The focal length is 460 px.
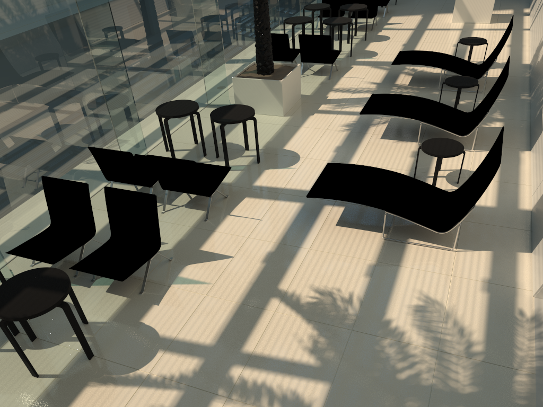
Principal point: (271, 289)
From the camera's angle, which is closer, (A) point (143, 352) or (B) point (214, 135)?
(A) point (143, 352)

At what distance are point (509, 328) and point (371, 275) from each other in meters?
1.47

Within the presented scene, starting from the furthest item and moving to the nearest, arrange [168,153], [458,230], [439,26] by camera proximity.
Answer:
[439,26], [168,153], [458,230]

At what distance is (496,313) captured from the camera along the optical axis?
4621mm

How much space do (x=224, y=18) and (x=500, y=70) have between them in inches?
232

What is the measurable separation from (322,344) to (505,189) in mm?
3791

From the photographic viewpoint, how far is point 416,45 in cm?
1157

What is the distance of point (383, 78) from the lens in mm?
9911

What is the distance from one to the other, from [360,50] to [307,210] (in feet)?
24.3

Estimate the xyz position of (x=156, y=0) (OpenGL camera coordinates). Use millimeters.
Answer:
(-1815, 4575, -7309)

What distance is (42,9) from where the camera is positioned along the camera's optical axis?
5.48 meters

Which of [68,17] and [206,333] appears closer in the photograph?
[206,333]

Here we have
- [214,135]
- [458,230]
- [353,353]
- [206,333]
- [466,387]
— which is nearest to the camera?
[466,387]

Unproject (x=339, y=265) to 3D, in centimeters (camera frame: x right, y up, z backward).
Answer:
(79, 27, -533)

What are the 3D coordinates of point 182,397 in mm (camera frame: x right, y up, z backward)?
(-794, -958, -4109)

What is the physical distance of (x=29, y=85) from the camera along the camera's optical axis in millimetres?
5535

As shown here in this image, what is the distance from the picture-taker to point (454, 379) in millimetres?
4064

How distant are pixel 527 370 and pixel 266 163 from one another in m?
4.84

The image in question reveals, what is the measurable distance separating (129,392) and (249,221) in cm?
285

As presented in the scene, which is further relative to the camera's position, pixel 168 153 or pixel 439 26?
pixel 439 26

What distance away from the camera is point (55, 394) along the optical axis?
4221 mm

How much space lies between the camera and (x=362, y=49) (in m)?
11.6

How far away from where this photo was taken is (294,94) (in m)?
8.99
